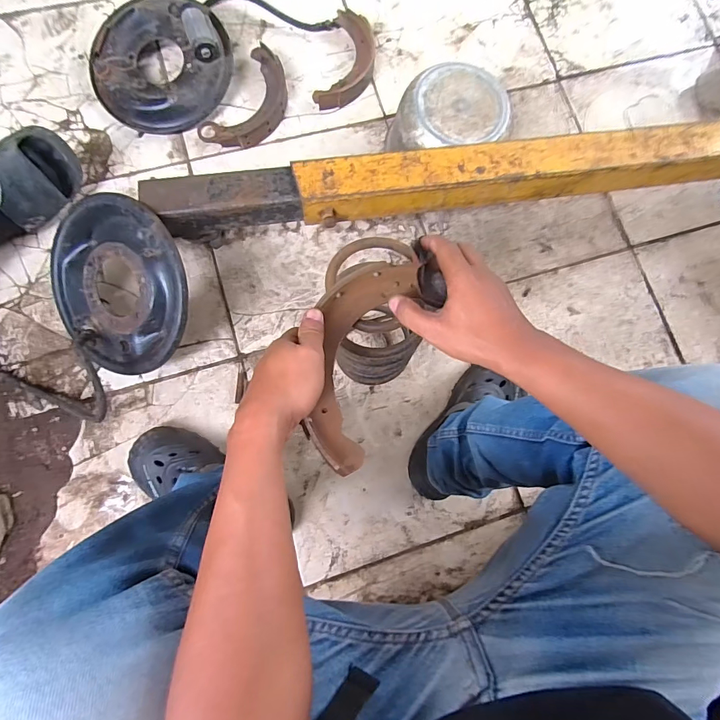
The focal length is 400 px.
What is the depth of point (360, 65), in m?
0.795
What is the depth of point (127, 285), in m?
0.615
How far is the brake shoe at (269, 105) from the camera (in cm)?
78.3
